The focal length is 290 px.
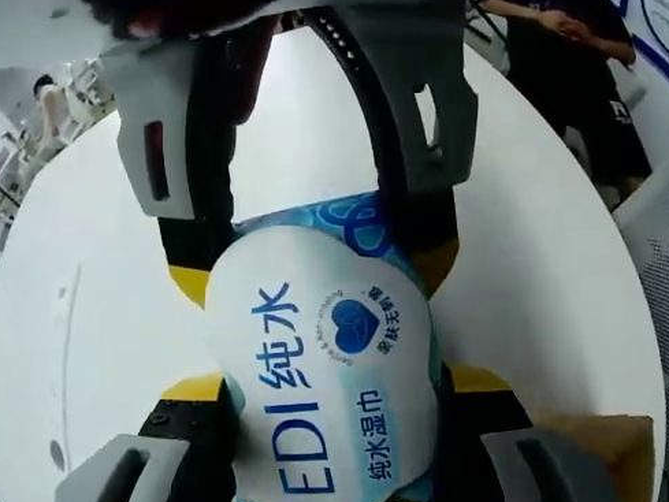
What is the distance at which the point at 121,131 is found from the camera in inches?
2.54

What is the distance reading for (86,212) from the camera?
300 mm

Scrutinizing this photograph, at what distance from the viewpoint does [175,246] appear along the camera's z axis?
0.095 meters

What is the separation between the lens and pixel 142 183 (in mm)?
78

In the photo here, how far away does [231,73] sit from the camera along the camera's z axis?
77 mm

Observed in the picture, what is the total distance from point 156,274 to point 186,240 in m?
0.165

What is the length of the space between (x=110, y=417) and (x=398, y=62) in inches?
11.85

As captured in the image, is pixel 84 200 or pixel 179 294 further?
pixel 84 200

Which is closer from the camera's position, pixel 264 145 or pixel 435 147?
pixel 435 147

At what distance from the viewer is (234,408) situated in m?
0.081

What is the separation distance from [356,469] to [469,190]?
19.7cm

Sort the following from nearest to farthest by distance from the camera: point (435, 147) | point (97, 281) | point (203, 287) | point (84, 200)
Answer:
point (435, 147) → point (203, 287) → point (97, 281) → point (84, 200)

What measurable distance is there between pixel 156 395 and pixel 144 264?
0.399ft

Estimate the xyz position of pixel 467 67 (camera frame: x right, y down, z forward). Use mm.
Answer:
(166, -225, 280)

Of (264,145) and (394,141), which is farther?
(264,145)

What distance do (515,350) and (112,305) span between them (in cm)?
32.8

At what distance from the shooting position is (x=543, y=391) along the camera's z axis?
0.417ft

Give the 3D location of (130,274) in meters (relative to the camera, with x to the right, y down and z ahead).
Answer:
(-0.194, 0.023, 0.227)

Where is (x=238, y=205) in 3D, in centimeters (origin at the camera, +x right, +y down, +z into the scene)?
(-8.1, -3.8, 23.6)

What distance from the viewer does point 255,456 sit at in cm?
7.4

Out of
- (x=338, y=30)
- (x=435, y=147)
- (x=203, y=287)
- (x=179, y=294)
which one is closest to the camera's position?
(x=338, y=30)

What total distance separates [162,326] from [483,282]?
237 millimetres

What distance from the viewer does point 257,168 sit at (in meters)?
0.253
